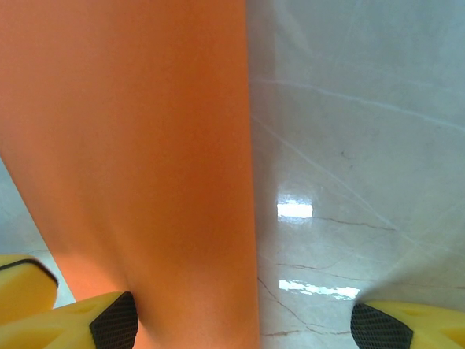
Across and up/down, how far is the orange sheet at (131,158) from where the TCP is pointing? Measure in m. 0.03m left; 0.05m up.
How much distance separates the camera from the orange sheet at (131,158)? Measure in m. Approx. 0.08m.
